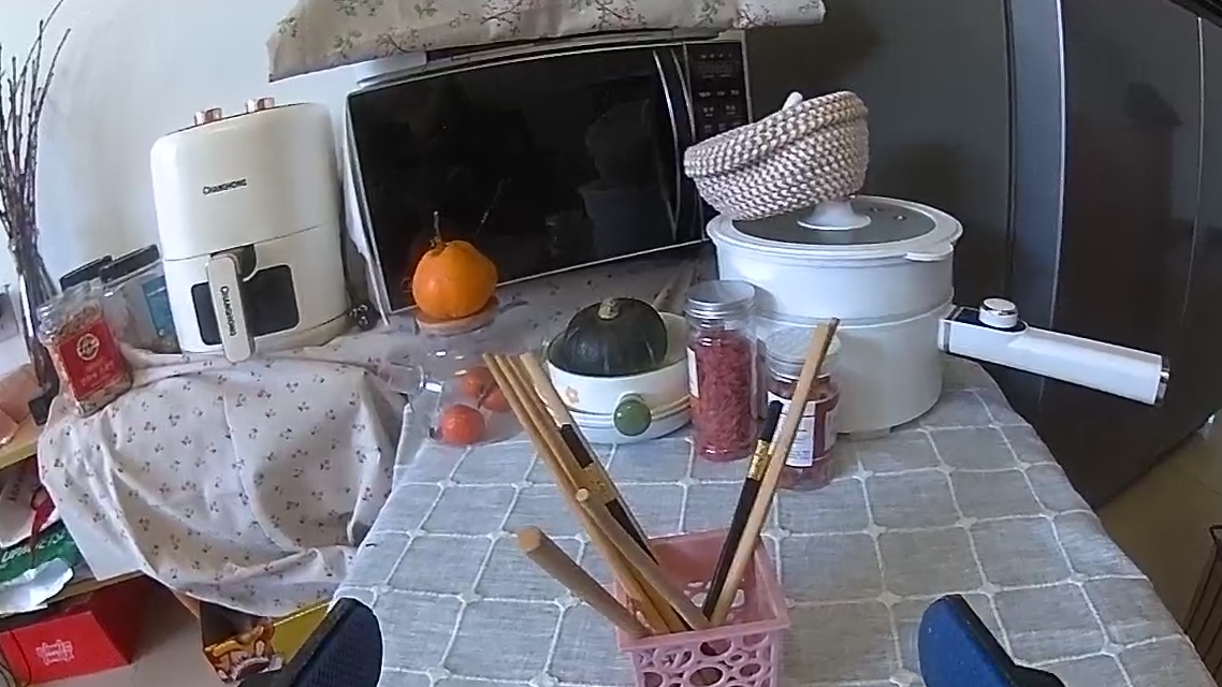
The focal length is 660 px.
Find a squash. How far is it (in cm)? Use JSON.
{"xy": [614, 337], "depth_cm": 60.6}
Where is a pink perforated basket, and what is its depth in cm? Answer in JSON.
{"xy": [704, 686], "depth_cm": 30.0}
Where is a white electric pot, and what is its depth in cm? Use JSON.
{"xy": [871, 264], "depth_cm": 48.9}
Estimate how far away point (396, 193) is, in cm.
61.7
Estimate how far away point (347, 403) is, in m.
0.677
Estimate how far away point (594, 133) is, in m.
0.669
